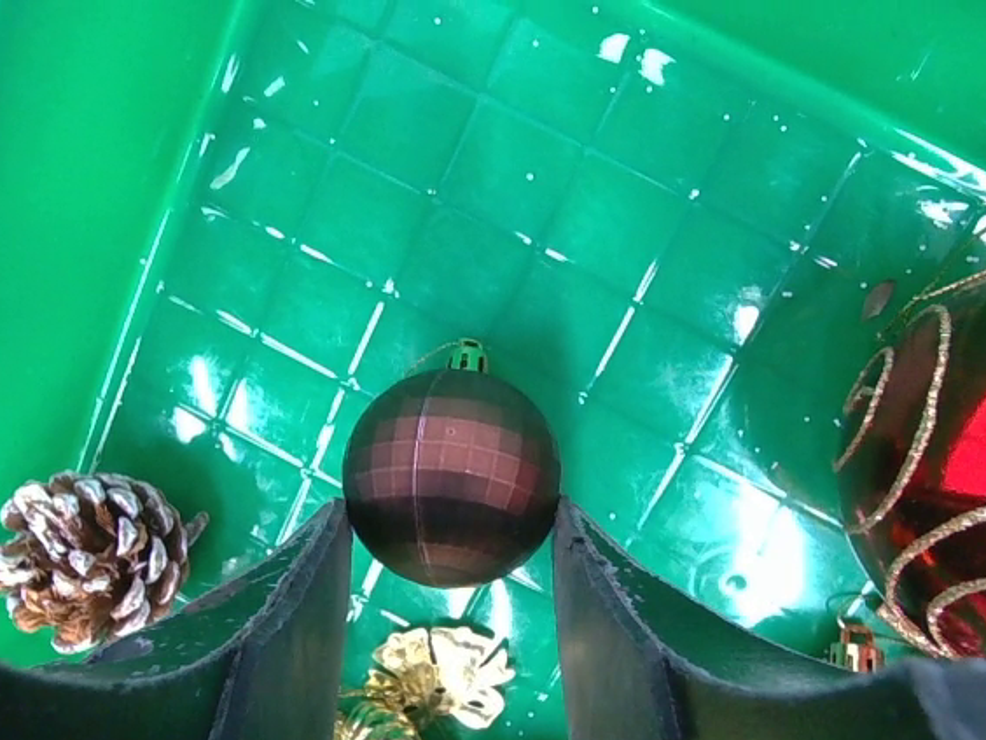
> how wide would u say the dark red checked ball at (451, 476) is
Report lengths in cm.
4.4 centimetres
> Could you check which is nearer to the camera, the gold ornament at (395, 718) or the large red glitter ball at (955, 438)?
the large red glitter ball
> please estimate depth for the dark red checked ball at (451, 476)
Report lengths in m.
0.129 metres
